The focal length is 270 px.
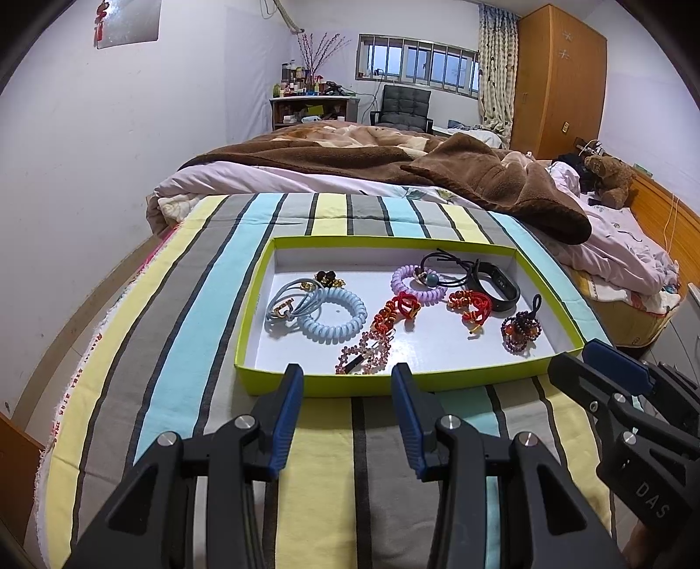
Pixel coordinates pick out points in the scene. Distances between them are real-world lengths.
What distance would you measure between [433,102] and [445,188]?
7.165 ft

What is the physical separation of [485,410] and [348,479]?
106 millimetres

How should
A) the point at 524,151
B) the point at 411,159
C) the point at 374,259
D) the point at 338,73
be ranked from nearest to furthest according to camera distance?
the point at 374,259 < the point at 411,159 < the point at 524,151 < the point at 338,73

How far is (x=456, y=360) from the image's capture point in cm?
19.5

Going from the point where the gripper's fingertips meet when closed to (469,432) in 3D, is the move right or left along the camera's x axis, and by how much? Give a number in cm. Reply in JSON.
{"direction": "right", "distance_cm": 3.9}

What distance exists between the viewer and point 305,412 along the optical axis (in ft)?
0.531

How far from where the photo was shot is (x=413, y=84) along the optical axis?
75.24 inches

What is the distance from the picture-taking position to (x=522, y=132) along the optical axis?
154.4 cm

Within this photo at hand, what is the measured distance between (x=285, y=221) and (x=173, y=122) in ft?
4.627

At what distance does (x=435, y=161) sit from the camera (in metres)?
0.659

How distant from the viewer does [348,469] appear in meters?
0.137

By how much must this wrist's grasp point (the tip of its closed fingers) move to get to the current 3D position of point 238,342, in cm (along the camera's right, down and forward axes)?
(-6.7, -0.9, 2.7)

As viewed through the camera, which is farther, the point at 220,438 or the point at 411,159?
the point at 411,159

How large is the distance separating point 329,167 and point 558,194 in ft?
2.035

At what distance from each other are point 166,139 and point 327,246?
1.468m

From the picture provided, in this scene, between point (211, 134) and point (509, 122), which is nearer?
point (211, 134)

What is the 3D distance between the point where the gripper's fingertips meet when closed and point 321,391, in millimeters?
41

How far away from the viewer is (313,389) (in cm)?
15.9

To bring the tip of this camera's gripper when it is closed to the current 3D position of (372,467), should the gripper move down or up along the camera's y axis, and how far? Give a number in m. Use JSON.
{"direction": "down", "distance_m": 0.064}

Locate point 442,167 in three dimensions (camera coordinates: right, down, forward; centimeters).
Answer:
(26.2, -36.1, 63.0)

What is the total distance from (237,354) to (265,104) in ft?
8.199

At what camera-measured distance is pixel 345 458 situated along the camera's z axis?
14.2 cm

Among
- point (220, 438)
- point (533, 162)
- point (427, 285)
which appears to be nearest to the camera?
point (220, 438)

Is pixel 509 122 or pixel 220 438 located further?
pixel 509 122

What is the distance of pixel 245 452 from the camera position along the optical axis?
67mm

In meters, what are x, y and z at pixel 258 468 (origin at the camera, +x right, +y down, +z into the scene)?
(-0.025, 0.048, 0.064)

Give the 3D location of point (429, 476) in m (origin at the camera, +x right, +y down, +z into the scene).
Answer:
(0.025, 0.052, 0.065)
